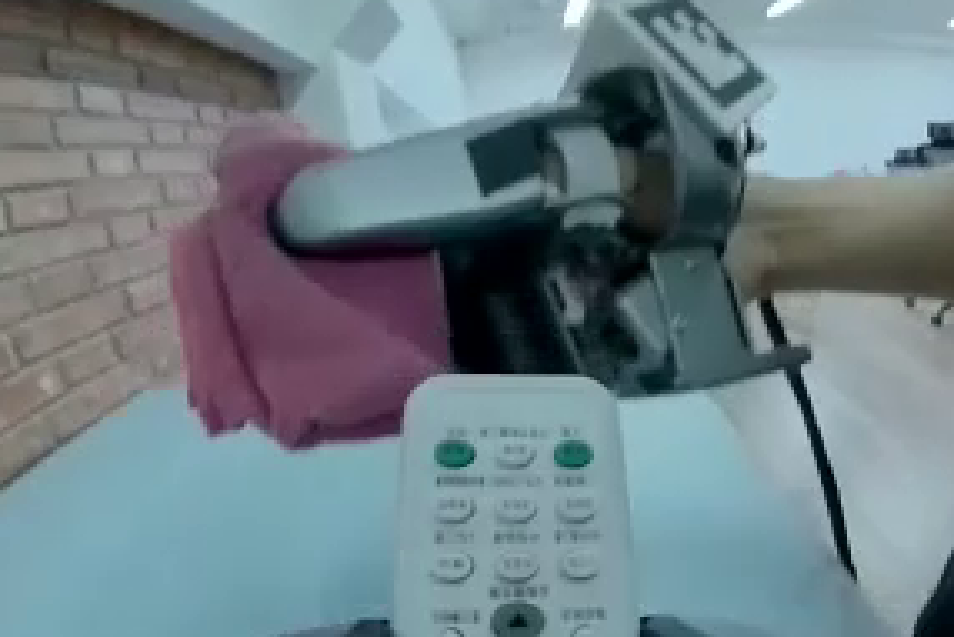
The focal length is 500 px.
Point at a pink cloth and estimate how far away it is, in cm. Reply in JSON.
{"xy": [311, 351], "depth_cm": 11.4}
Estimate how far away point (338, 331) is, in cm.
11.6
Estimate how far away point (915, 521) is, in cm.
120.4
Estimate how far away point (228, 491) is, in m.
0.403
